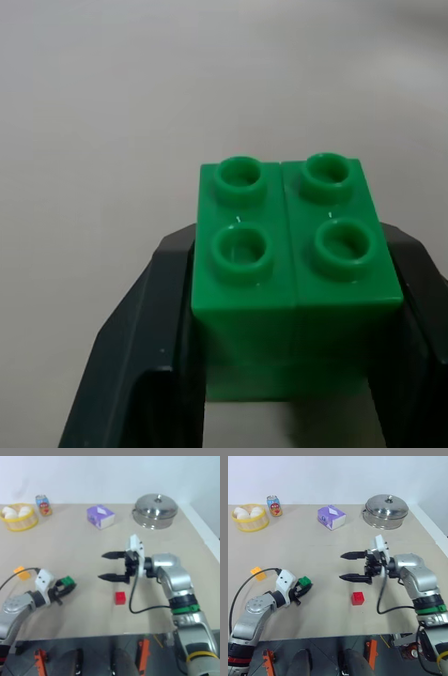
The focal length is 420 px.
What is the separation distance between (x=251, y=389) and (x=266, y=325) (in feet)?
0.069

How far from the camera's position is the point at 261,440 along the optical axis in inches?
2.98

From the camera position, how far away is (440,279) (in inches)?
2.63

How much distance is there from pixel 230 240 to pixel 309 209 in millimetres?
16

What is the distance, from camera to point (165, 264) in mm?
74

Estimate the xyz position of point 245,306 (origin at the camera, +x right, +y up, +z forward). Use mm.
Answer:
(3, -12, 63)

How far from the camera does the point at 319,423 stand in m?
0.078

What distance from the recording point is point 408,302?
0.064m

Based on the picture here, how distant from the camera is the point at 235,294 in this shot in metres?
0.064

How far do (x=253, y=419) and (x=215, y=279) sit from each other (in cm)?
3.1

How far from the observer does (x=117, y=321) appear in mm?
66

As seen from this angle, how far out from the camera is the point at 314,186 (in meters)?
0.071

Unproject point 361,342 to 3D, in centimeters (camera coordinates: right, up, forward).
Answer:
(2.3, -2.0, 7.1)

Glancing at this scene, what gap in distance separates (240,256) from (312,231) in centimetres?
1.3

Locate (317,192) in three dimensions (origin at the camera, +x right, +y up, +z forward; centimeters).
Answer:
(1.6, 0.5, 7.2)

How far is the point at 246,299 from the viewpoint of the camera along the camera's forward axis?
63mm

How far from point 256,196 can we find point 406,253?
1.11 inches

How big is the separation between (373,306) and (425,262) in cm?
1.5
